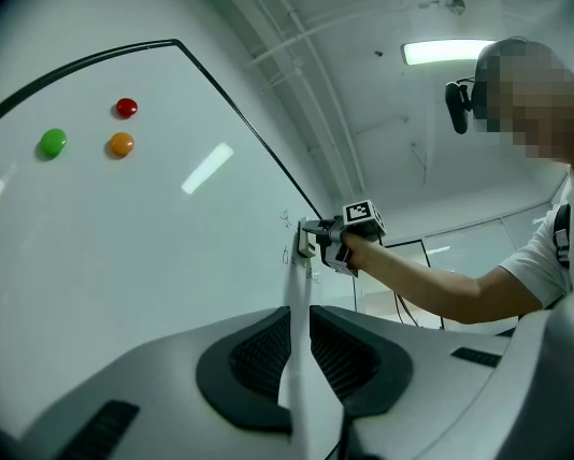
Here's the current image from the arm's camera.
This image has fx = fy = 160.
- Judging from the image, how far is the spot at pixel 304,180 from the spot at pixel 300,242, in m? Format: JSON
- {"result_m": 1.48}
- So how far away from us is the spot at pixel 249,92 in this picture, in m? Format: JSON
- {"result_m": 1.07}
- Hey, which is nearer the camera, the spot at pixel 304,180 or the spot at pixel 300,242? Format: JSON
- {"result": "spot at pixel 300,242"}
